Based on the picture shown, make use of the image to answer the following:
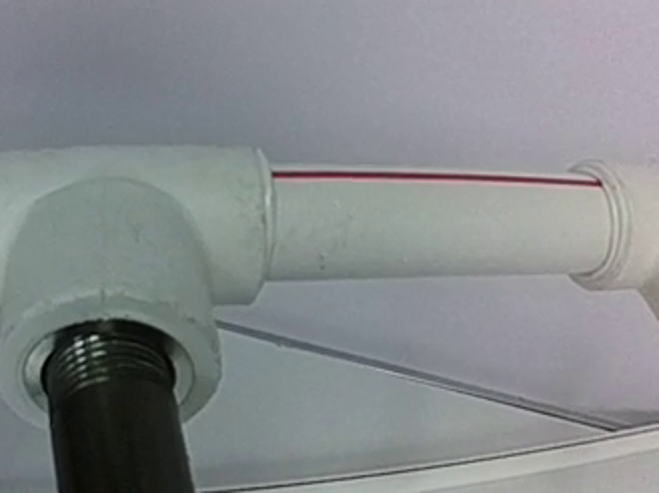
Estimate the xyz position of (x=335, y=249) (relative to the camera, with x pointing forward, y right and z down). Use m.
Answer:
(0.139, 0.001, 0.001)

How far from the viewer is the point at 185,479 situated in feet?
0.280

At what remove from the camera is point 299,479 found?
1.801 ft

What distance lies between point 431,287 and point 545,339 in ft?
0.422

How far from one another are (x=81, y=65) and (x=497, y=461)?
51.9cm

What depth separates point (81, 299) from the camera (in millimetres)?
95

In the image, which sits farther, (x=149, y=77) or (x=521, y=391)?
(x=521, y=391)

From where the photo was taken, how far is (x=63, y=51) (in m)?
0.583

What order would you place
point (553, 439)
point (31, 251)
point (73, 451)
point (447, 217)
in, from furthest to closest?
point (553, 439) > point (447, 217) > point (31, 251) > point (73, 451)

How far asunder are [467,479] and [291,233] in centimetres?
50.5

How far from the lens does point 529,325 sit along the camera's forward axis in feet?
2.149

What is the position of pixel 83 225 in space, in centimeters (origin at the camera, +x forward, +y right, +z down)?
(10.9, -4.0, -0.4)

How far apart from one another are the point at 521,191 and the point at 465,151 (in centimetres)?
43.6

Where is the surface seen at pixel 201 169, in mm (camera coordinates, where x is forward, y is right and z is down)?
(128, -24, -15)

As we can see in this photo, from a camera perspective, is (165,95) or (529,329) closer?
(165,95)

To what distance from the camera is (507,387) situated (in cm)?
70.0

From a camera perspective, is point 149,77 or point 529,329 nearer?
point 149,77

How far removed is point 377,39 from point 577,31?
0.160m

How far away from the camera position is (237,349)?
0.673 meters

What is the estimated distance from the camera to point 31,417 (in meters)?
0.101

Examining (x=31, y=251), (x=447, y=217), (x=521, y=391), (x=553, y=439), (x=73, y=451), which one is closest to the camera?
(x=73, y=451)

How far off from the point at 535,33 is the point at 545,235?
1.357 ft

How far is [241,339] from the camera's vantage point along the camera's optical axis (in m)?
0.685
